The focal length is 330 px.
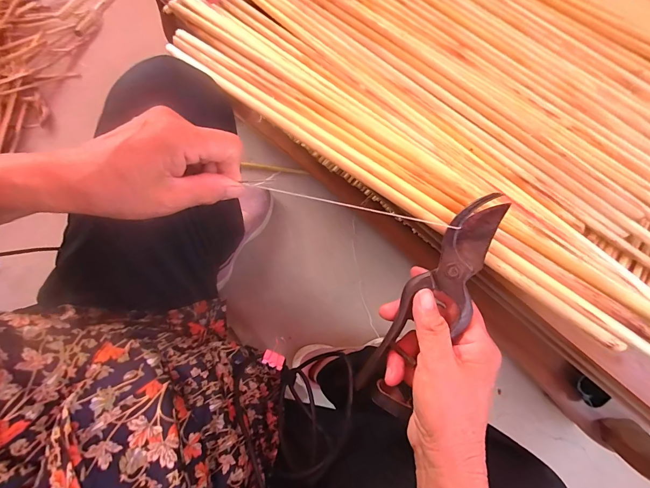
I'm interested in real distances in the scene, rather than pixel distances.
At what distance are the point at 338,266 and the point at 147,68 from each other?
20.37 inches

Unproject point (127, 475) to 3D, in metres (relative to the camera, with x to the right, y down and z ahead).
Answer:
(-0.112, 0.131, 0.189)

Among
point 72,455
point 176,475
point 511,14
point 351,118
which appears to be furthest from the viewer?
point 511,14

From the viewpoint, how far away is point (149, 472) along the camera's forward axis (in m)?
0.191

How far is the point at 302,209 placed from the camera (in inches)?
30.07

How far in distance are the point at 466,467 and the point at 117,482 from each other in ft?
0.689

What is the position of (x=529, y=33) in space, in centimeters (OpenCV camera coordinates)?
(22.9, -23.5, 37.3)

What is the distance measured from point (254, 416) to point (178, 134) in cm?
29.3

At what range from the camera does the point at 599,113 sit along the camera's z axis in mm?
353

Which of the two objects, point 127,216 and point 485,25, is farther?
point 485,25

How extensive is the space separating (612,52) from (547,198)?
0.191 metres

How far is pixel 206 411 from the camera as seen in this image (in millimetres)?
305

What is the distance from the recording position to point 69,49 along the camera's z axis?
843 mm

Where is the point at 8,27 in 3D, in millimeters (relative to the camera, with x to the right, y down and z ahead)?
(-783, -536, 825)

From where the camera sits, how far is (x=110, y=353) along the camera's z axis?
21.1 cm

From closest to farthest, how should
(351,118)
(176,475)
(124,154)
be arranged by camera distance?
(176,475) → (124,154) → (351,118)

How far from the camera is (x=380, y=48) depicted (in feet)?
1.213

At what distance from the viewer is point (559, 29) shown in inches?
14.67

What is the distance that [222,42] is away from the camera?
0.338 m

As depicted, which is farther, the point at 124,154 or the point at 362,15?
the point at 362,15

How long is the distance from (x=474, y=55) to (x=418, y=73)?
6.8 cm

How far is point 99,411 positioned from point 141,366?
0.031m
